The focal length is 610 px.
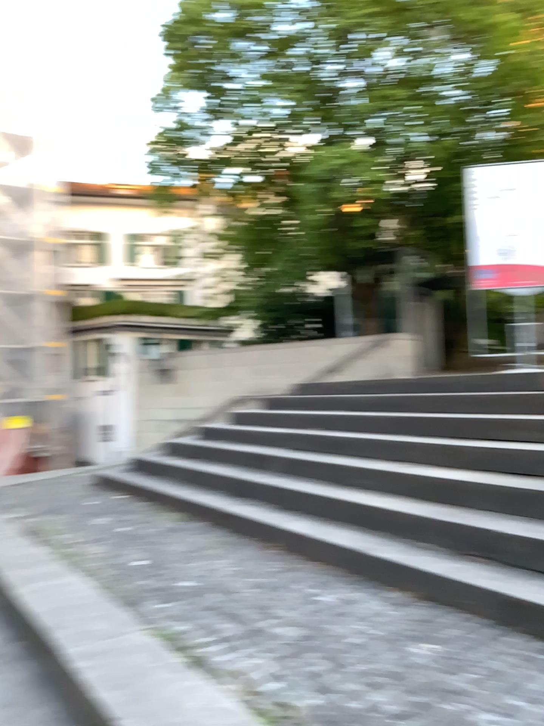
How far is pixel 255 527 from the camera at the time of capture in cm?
416

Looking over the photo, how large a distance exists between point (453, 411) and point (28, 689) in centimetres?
354

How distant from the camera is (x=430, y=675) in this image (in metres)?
2.01

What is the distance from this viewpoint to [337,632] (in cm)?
239

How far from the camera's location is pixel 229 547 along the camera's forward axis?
3.72 meters

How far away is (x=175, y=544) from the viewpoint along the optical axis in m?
3.83

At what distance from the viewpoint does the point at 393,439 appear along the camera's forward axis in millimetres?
4762

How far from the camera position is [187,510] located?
4.86 meters

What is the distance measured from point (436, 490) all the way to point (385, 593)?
3.25 feet

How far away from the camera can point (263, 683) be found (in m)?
2.01

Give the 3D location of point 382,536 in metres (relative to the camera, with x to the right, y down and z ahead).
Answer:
(0.62, 1.01, 3.38)

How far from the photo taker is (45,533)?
14.2ft

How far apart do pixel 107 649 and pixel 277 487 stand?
2.45 metres

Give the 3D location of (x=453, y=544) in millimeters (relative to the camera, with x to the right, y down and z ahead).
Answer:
(918, 951, 3053)

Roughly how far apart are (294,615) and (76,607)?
1.07 metres

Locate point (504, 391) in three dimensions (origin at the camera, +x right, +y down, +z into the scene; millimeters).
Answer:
(1833, 284, 4766)
